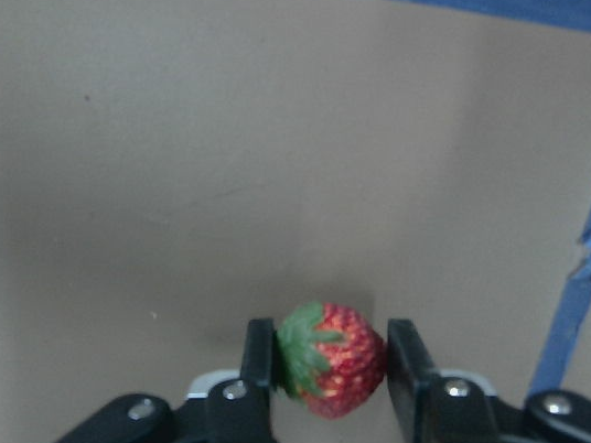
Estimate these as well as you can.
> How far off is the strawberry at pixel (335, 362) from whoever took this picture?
Approximately 0.132m.
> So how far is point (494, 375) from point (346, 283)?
Approximately 0.058m.
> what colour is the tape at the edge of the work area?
The tape is blue.
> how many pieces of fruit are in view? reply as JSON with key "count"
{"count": 1}
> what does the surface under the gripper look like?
It's a plain, smooth greyish-beige surface with a few small specks and faint marks.
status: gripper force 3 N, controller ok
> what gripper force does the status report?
3 N
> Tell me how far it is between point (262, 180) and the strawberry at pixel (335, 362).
Approximately 0.053m.
